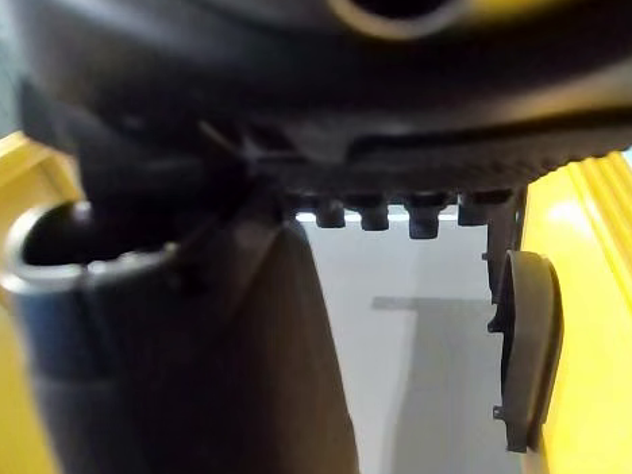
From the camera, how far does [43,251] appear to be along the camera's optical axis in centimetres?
5.8

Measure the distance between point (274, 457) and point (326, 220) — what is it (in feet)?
0.236

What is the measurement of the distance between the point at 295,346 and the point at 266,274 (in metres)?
0.012

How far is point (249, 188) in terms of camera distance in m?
0.060

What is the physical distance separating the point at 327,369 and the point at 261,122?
45 millimetres

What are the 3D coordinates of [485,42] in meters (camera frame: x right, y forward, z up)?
(0.019, 0.045, 0.022)

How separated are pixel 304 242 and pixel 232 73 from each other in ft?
0.101

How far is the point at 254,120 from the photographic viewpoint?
0.177ft

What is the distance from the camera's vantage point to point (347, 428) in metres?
0.086

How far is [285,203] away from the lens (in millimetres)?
65

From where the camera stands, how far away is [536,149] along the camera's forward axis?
55mm

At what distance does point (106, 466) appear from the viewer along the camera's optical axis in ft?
0.171

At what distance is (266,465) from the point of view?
60 millimetres

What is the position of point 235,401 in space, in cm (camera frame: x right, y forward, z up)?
(-1.1, 5.6, -2.3)

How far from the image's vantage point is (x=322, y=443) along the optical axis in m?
0.066

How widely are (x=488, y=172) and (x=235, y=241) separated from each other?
3.8 cm

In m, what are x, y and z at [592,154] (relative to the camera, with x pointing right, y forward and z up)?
(0.042, 0.059, 0.013)
